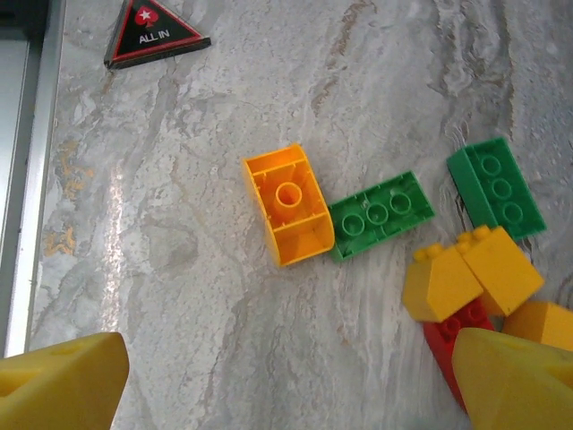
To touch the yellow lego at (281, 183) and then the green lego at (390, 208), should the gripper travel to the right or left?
right

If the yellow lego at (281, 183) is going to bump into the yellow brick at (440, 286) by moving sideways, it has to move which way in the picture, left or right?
right

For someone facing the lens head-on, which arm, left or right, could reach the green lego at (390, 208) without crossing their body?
left

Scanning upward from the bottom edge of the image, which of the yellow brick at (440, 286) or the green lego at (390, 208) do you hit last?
the green lego

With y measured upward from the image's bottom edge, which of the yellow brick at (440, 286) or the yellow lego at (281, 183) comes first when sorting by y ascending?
the yellow brick

